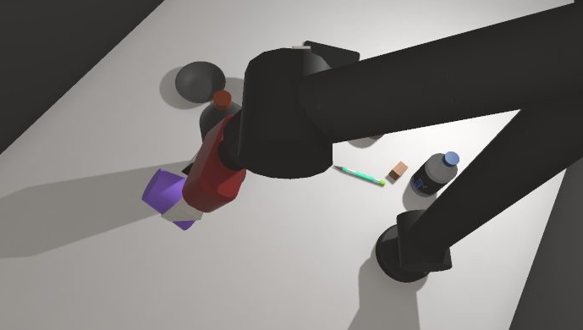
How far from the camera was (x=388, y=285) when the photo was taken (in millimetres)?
909

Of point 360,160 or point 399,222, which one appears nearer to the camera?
point 399,222

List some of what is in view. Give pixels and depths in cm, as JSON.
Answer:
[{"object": "bowl", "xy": [200, 81], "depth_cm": 105.5}, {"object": "block", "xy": [398, 170], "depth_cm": 98.7}, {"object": "pen", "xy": [361, 175], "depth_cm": 99.3}, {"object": "bottle", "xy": [435, 173], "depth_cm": 90.5}]

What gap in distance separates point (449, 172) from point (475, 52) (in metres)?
0.612

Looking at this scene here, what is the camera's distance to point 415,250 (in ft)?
2.598

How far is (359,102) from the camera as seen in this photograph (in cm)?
35.8

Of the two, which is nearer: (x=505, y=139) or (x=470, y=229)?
(x=505, y=139)

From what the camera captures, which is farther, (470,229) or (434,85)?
(470,229)

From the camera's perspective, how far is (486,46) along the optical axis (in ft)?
1.045

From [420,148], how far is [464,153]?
0.360ft

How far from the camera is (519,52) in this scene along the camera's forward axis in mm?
308

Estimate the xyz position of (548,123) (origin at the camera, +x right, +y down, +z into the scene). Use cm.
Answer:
(22.4, -3.7, 38.6)

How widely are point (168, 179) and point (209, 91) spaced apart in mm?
478

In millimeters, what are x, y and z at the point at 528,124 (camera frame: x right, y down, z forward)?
(221, -38, 412)

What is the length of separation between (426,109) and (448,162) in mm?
569

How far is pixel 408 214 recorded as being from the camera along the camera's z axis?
824 mm

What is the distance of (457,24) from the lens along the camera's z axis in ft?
4.034

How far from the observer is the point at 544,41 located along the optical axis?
30.2cm
